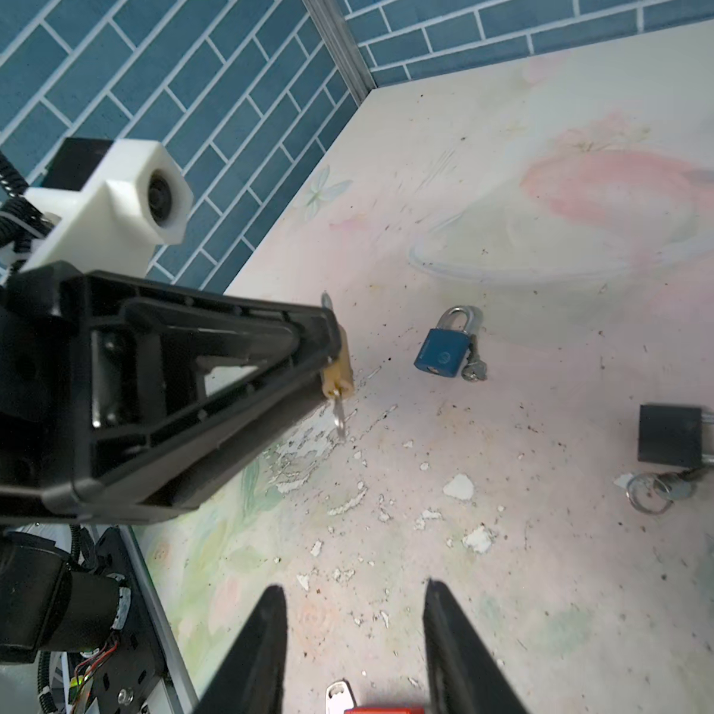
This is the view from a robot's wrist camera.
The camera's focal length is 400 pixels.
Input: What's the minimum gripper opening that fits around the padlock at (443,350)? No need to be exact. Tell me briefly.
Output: Close to 4 centimetres.
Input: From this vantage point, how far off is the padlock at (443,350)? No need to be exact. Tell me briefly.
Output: It's roughly 34 centimetres from the lens.
